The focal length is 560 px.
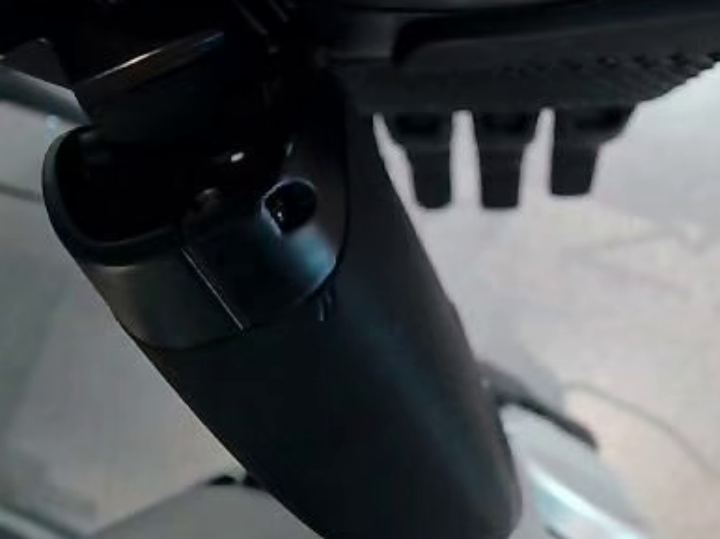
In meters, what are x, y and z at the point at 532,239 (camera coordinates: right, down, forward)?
(0.178, -0.031, 0.557)

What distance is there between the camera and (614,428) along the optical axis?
524mm

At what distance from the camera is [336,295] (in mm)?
69

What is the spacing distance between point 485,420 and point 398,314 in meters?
0.04

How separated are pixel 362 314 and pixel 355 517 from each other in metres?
0.04

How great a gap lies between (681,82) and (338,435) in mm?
65

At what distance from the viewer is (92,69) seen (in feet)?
0.20

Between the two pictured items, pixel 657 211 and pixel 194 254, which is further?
pixel 657 211

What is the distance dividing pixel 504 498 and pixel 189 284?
3.37 inches

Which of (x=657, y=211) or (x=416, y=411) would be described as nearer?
(x=416, y=411)

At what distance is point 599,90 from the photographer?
0.230 feet

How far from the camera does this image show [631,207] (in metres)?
0.54

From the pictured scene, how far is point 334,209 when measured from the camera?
0.223 feet

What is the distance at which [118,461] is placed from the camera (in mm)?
663

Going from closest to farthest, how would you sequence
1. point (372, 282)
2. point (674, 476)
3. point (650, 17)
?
point (650, 17), point (372, 282), point (674, 476)

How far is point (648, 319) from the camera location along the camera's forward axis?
0.52m

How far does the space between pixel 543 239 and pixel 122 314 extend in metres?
0.53

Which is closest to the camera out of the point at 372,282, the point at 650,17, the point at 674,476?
the point at 650,17

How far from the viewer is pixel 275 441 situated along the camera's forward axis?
78 millimetres

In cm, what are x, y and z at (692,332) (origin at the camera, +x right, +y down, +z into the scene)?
(32.9, 6.2, 51.2)

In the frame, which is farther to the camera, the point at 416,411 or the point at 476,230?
the point at 476,230

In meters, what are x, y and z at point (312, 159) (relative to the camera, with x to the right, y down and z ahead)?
(-0.005, -0.013, 0.066)

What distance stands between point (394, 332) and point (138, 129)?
0.127ft
